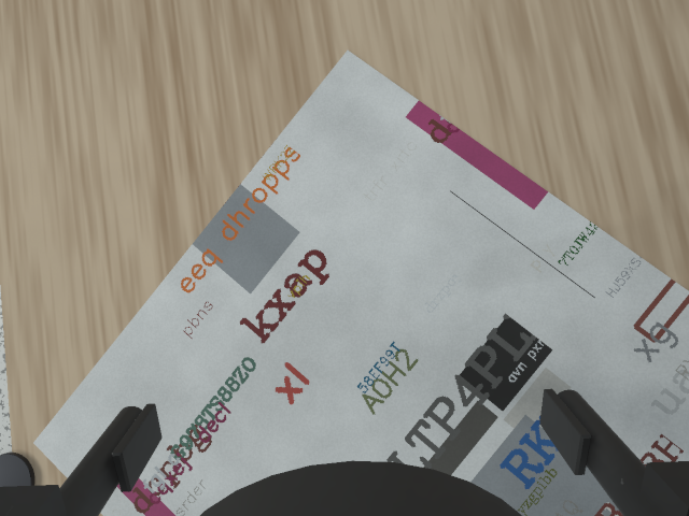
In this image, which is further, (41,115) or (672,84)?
(41,115)

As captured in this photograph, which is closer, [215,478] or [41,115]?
[215,478]

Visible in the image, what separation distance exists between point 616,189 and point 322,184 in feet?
0.36

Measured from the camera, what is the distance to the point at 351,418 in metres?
0.16

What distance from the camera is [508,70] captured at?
0.16 metres

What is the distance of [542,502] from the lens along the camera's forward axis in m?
0.15

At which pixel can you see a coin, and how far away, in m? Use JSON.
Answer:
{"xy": [15, 470], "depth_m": 0.169}

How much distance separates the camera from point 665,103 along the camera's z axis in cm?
15.3

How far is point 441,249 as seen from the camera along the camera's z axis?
0.518ft

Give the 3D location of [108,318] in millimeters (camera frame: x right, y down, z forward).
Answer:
(-99, 26, 172)

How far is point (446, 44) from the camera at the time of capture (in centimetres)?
16.5

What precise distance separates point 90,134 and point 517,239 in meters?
0.18

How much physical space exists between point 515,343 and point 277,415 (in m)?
0.10

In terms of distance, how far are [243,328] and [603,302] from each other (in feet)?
0.45

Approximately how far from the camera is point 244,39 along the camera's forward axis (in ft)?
0.58

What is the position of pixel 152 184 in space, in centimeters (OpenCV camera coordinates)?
(-8.2, -3.2, 17.5)

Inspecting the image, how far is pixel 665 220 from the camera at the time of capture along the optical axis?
149mm
